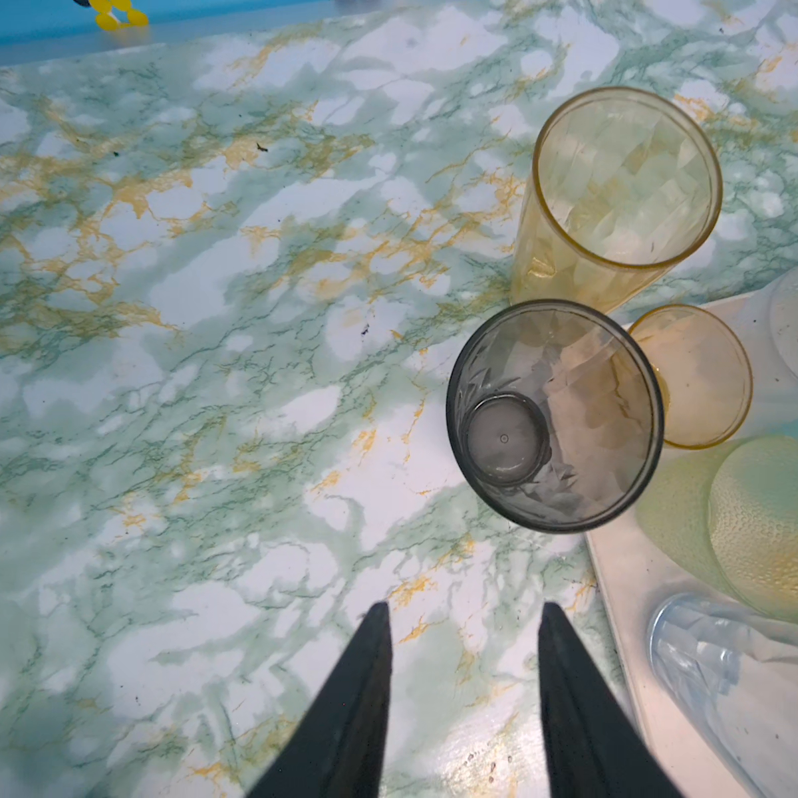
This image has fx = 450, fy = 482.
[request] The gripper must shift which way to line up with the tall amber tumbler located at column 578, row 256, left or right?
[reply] right
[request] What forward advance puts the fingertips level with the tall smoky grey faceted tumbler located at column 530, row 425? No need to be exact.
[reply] 189 millimeters
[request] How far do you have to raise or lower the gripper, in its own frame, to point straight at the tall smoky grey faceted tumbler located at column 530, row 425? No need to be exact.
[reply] down 76 millimeters
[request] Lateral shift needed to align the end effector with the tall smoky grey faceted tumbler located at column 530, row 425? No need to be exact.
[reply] right 48 millimeters
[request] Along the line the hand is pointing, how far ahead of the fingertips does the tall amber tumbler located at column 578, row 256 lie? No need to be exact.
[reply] 125 millimeters
